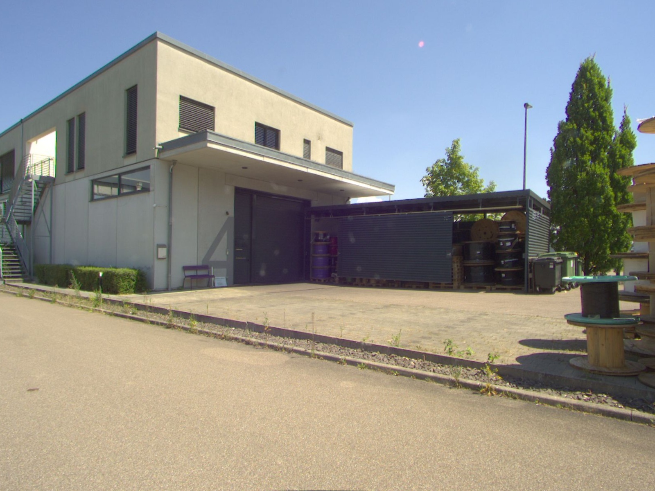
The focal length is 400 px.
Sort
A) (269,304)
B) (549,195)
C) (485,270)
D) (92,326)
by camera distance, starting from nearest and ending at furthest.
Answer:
1. (92,326)
2. (269,304)
3. (485,270)
4. (549,195)

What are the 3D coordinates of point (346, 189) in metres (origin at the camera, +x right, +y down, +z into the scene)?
(0.96, -2.77, 20.68)

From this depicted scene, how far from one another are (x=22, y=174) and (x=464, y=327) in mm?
23776

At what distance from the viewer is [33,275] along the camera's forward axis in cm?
2010

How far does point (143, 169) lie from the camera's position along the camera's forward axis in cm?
1545

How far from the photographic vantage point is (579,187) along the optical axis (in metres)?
16.9

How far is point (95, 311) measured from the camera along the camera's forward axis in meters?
11.1

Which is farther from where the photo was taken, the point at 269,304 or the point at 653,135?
the point at 269,304

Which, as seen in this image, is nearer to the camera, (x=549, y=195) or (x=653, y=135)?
(x=653, y=135)

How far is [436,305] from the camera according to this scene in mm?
11242

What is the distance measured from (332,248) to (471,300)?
10.2 metres

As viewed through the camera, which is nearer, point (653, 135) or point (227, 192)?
point (653, 135)

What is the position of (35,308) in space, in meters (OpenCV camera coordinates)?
(-8.55, 1.78, 11.52)

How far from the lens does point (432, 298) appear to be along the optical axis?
42.9 ft

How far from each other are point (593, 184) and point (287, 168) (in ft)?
40.9

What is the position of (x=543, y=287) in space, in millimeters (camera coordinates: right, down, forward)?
(7303, 1357, 13761)

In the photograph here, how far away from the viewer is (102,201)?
1748 cm

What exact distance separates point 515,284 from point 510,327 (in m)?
7.95

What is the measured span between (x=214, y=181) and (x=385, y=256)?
795 cm

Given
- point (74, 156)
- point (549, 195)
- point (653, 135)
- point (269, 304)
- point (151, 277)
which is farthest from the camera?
point (74, 156)

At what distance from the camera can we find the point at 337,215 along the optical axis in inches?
870

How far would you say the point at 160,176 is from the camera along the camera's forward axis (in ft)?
48.4

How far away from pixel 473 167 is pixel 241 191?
14.4 m
